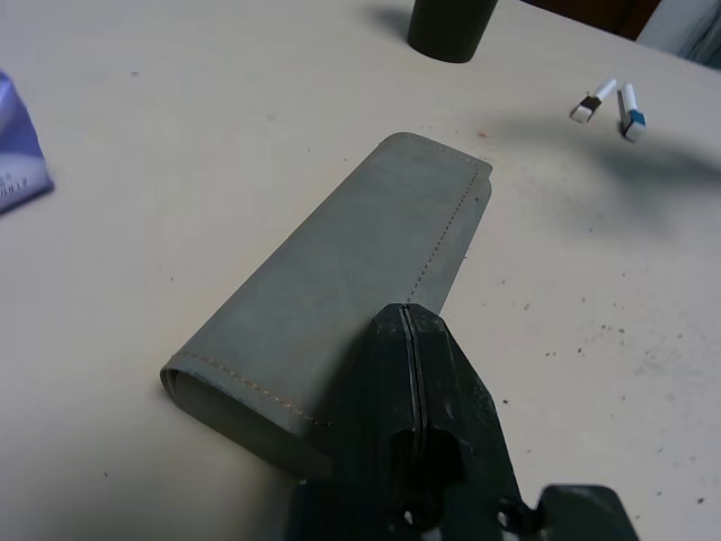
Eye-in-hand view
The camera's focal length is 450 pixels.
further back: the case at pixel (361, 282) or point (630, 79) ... point (630, 79)
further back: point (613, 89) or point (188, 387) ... point (613, 89)
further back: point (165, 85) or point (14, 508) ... point (165, 85)
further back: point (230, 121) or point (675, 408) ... point (230, 121)
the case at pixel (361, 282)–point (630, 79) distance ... 439 millimeters
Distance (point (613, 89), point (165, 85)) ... 373 millimeters
